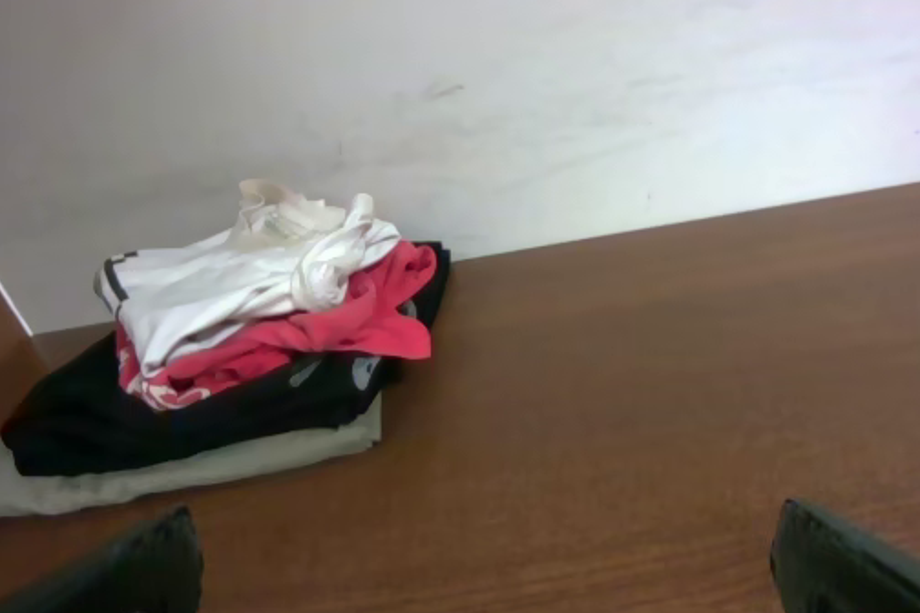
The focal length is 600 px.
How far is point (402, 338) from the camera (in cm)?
40.5
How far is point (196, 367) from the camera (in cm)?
36.3
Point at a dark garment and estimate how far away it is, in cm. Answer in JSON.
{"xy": [81, 429], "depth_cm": 38.5}
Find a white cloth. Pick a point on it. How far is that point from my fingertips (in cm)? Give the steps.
Where the fingertips would meet: pixel (486, 534), depth ≈ 9.5 cm
White cloth: pixel (272, 269), depth ≈ 39.0 cm
Ahead = object depth - fingertip depth = 39.0 - 9.5 = 29.5 cm
Right of the fingertips ≈ -14.3 cm
Down from the fingertips ≈ -7.0 cm
Straight-line distance = √(ahead² + right² + down²) = √(29.5² + (-14.3)² + (-7.0)²) = 33.5 cm
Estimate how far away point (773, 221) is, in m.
0.580
